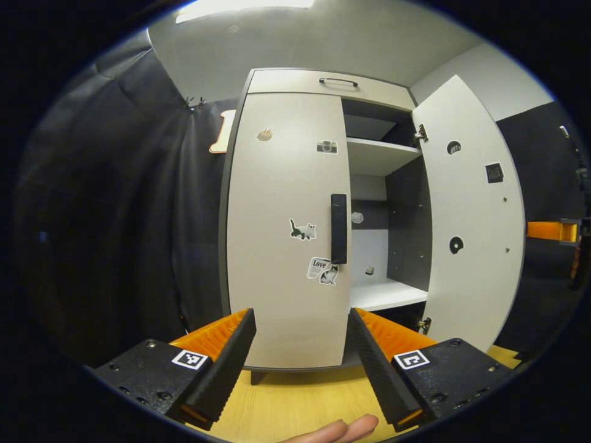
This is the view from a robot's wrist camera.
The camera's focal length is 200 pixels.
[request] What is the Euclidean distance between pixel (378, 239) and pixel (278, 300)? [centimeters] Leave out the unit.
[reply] 49.7
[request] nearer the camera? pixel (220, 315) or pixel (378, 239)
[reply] pixel (378, 239)
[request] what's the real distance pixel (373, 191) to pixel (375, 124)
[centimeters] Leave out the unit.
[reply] 28.8
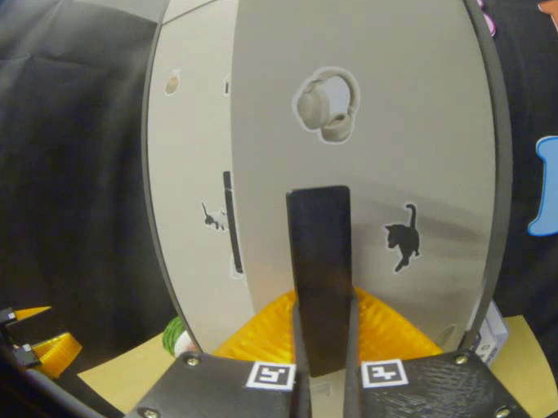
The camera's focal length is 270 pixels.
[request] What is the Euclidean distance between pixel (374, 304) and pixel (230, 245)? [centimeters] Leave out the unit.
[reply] 28.1
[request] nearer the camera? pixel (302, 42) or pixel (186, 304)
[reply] pixel (302, 42)
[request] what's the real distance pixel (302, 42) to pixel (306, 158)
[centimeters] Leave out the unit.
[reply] 8.0
